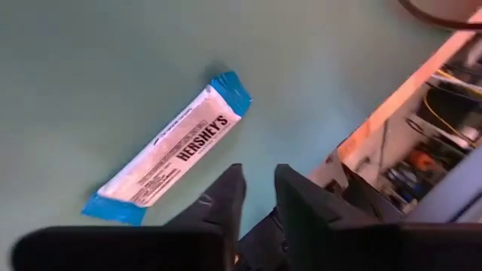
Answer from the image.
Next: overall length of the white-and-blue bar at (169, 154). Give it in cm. 9.3
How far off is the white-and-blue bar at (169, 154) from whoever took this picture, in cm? 11.7
